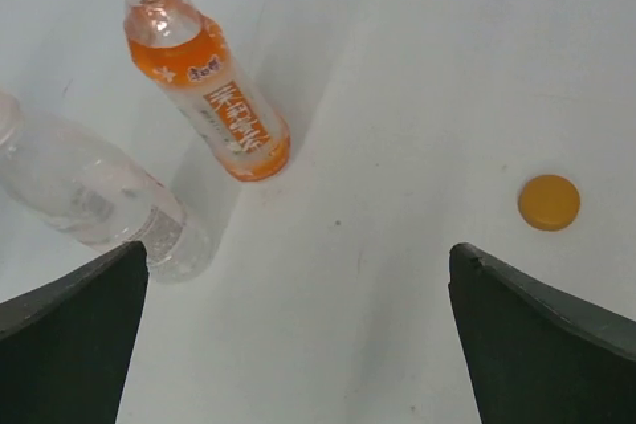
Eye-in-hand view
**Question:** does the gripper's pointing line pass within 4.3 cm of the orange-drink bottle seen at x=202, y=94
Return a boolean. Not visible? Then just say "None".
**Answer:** False

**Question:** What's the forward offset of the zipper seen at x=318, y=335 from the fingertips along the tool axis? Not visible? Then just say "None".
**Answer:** None

